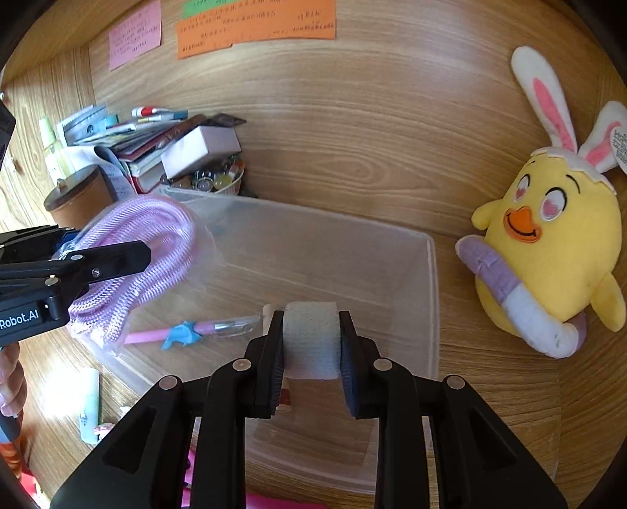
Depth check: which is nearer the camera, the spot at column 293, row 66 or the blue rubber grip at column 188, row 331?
blue rubber grip at column 188, row 331
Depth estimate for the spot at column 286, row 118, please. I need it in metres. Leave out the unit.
0.241
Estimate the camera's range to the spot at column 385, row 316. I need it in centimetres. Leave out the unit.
19.8
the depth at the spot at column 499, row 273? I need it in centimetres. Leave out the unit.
13.5
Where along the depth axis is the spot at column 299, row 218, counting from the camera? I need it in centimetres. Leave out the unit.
18.3
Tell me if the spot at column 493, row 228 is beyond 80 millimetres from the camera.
yes
